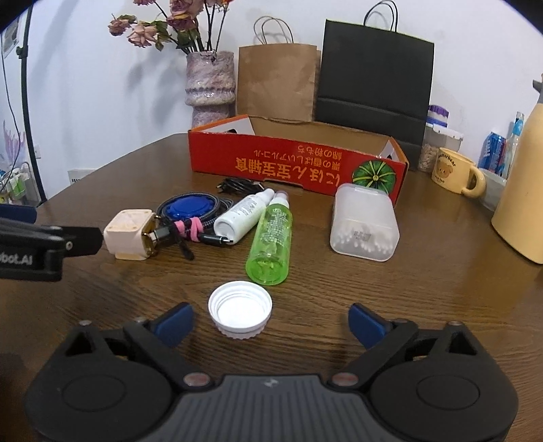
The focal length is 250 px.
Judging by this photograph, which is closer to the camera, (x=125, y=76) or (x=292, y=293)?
(x=292, y=293)

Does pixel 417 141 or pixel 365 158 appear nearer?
pixel 365 158

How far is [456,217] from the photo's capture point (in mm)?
330

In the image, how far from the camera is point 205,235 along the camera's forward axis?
22.9 centimetres

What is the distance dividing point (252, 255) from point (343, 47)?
1.691 feet

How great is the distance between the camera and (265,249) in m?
0.188

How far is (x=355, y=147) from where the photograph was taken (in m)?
0.490

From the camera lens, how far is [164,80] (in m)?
0.629

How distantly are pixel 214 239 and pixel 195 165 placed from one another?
0.217 meters

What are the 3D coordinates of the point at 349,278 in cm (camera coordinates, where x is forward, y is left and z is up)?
(20.8, -6.6, -2.8)

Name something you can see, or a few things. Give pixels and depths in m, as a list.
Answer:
- red cardboard box (295, 163): 0.331 m
- white bottle (243, 216): 0.234 m
- cream plug adapter (129, 235): 0.194 m
- green bottle (272, 243): 0.193 m
- white cap (240, 310): 0.156 m

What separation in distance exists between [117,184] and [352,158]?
371mm

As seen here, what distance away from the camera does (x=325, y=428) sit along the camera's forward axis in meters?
0.040

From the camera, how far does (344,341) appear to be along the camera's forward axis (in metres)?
0.158

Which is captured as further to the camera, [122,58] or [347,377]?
[122,58]

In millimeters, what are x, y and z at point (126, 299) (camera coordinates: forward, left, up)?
(173, 116, -43)

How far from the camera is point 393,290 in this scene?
198 mm

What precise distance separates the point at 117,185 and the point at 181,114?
0.461 m
